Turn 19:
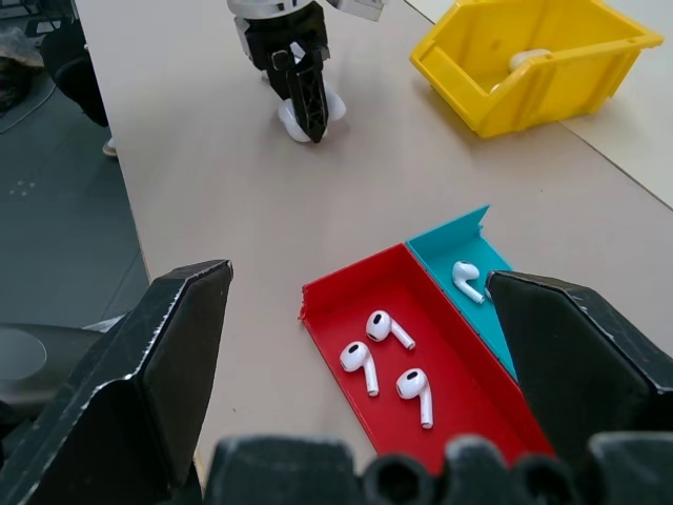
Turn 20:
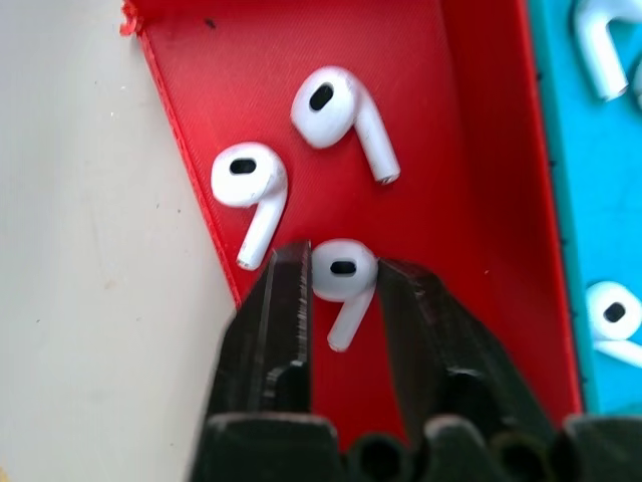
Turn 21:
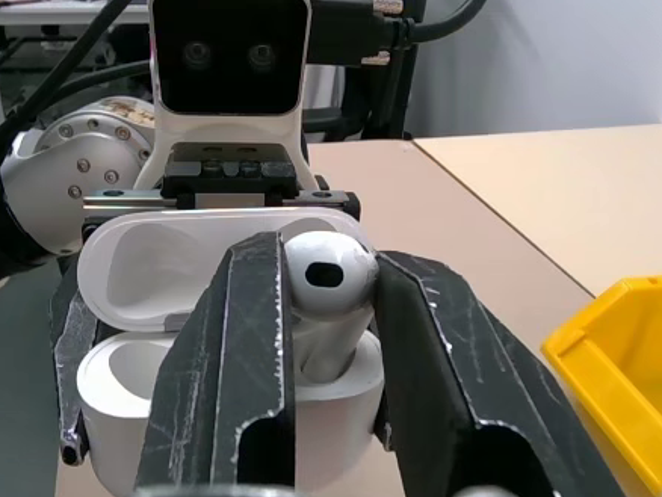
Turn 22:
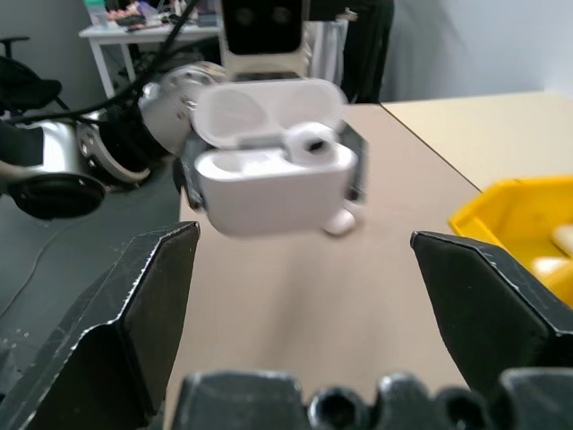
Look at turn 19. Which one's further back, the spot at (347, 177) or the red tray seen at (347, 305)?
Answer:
The spot at (347, 177).
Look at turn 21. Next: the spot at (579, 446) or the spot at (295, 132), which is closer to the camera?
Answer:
The spot at (579, 446).
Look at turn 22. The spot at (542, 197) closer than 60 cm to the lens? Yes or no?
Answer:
Yes.
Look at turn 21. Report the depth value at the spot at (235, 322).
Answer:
6.9 cm.
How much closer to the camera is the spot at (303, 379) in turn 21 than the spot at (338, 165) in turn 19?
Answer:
23.3 cm.
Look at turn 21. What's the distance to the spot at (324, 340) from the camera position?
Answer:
10.9 cm.
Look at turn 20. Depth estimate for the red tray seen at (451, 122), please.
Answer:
10.7 cm.
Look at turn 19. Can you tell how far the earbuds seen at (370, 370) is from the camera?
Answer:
23.4 cm.
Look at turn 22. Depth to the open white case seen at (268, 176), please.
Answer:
11.2 cm.
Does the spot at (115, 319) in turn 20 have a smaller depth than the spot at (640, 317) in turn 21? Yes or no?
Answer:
Yes.
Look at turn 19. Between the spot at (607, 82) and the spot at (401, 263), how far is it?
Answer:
26.5 cm.
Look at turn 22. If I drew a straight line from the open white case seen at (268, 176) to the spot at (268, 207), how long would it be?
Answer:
1.3 cm.
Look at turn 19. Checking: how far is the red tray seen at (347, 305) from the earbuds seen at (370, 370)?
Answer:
4.6 cm.
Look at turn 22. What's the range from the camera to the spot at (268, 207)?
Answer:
12.0 cm.
